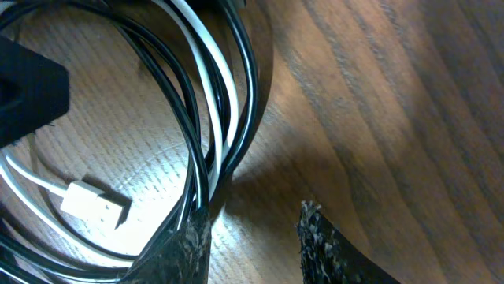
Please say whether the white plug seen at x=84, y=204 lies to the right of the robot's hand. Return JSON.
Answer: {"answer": false}
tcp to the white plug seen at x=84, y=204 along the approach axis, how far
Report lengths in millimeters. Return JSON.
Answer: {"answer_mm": 20}
